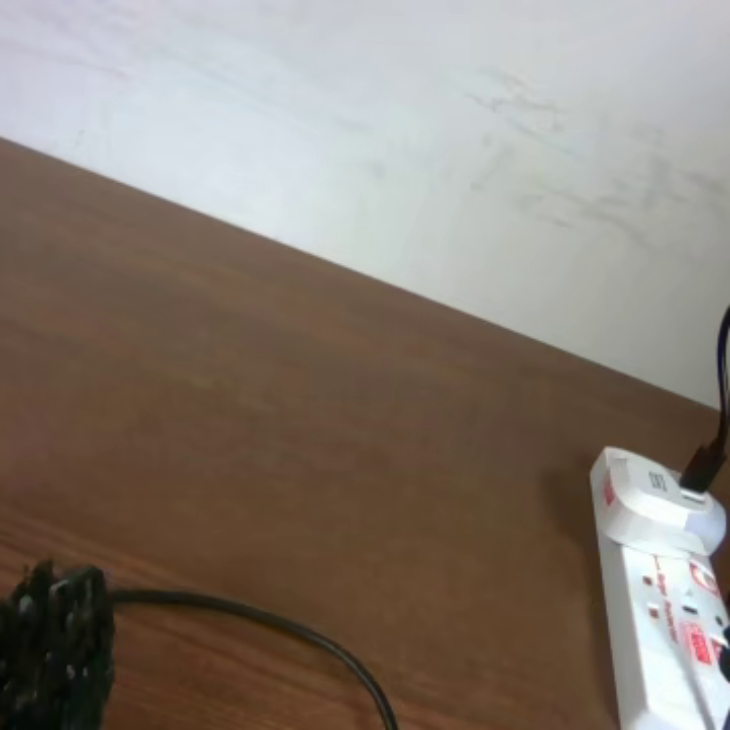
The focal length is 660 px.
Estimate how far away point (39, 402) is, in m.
0.341
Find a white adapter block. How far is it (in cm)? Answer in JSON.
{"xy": [666, 609], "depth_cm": 33.5}
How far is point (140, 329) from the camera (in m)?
0.428
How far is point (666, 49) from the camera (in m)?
0.512
